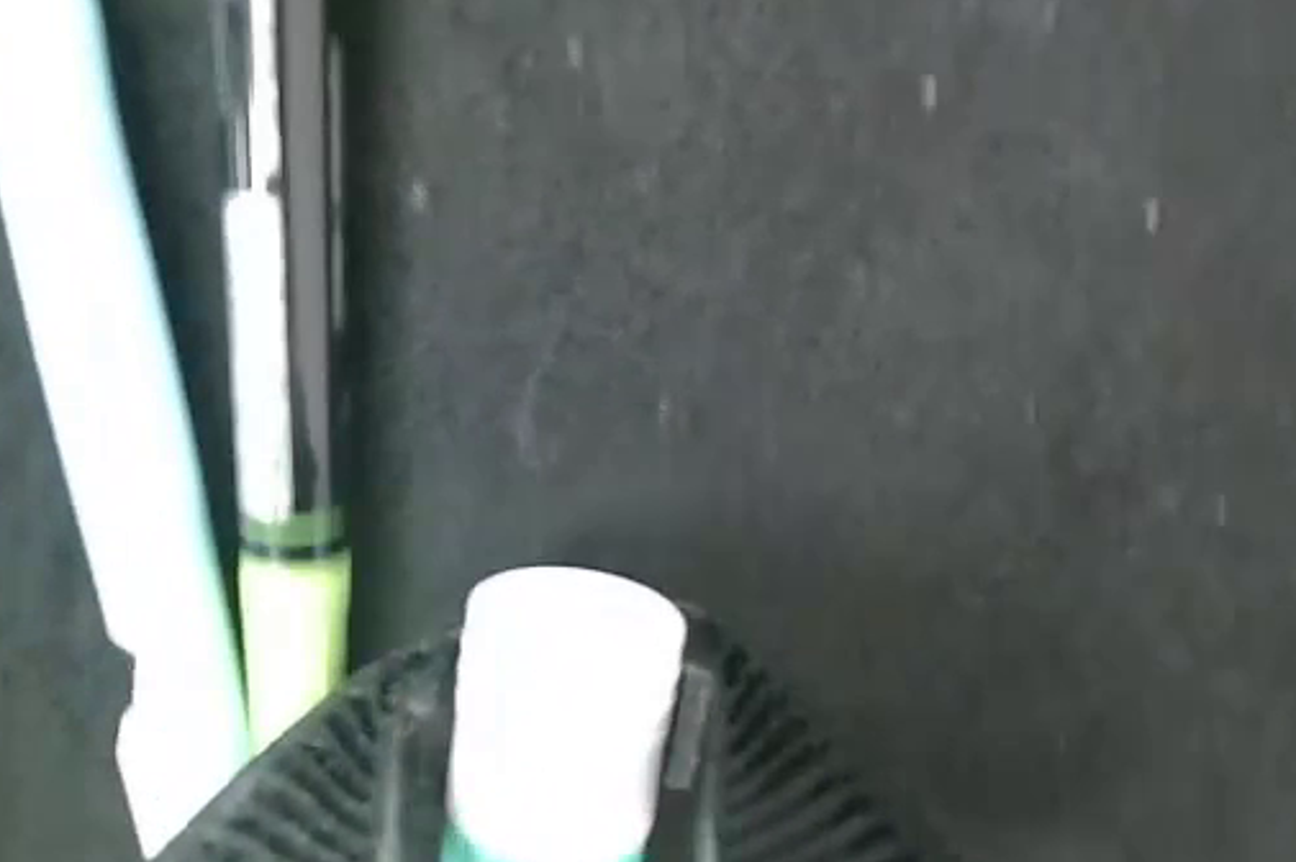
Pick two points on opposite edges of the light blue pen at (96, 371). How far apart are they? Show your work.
Real size ≈ 1.3 cm
Edges: (41, 383), (172, 355)
Size in the image = √((172 - 41)² + (383 - 355)²) = 134 px
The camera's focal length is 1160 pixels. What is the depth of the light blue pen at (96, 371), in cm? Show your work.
Depth = focal length × real size / size in the image = 1160 × 1.3 / 134 = 11.3 cm
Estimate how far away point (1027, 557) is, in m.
0.126
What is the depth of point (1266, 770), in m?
0.135
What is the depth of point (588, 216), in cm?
11.3
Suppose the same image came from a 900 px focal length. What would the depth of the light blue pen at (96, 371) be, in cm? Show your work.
Depth = focal length × real size / size in the image = 900 × 1.3 / 134 = 8.7 cm
